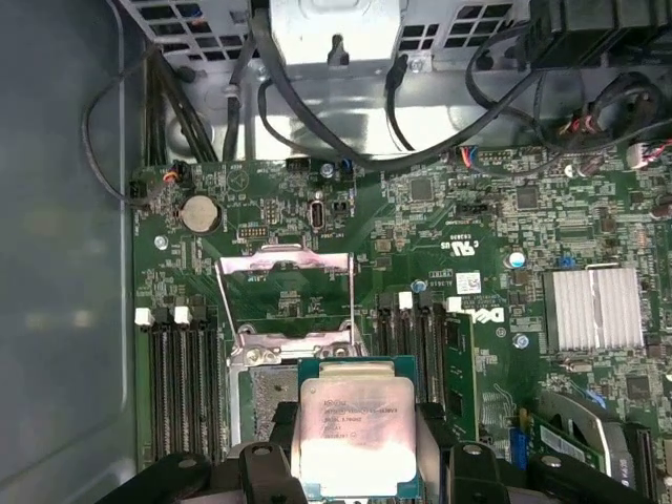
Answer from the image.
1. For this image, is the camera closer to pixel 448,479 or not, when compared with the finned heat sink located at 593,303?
yep
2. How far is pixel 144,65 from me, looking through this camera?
24.9cm
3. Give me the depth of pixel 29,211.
15.9cm
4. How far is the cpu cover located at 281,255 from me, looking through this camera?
22.7cm
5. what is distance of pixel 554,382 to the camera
22.2cm
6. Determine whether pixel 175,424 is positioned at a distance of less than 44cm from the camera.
yep
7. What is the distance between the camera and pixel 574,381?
22.2cm
